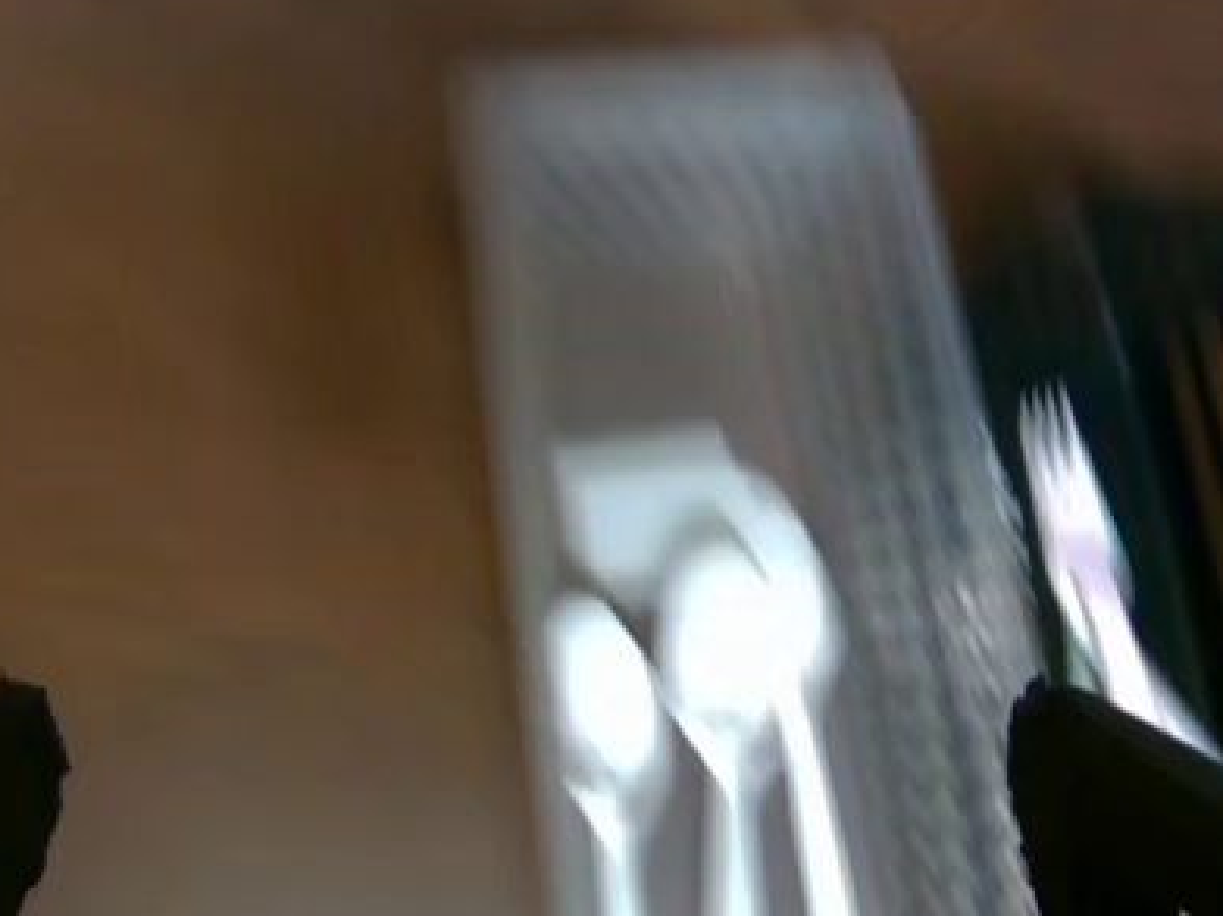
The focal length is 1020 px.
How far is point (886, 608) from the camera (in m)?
0.315
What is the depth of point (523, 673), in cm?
32.6
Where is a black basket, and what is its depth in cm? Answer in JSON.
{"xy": [1187, 317], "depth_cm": 33.9}
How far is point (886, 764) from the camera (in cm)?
32.4
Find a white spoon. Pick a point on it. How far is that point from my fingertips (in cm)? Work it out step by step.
Where the fingertips would meet: pixel (512, 739), depth ≈ 9.5 cm
White spoon: pixel (611, 720), depth ≈ 32.5 cm
Forward = object depth - fingertip depth = 32.5 - 9.5 = 23.0 cm
Right of the fingertips ≈ 2.9 cm
Down from the fingertips ≈ 7.5 cm
Straight-line distance = sqrt(forward^2 + right^2 + down^2) = sqrt(23.0^2 + 2.9^2 + 7.5^2) = 24.4 cm
